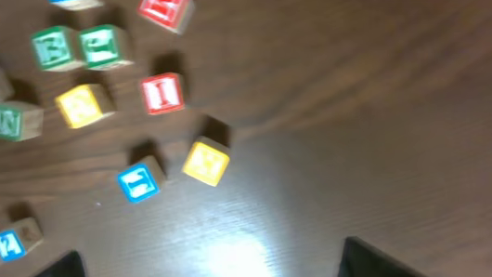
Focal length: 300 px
Which appears later when sweeping across the photo from left to right, the yellow block at [75, 101] or the cube at [208, 160]?
the cube
Which side of the cube at [208, 160] is the midpoint between the yellow block at [75, 101] and the cube at [208, 160], left or right?
left
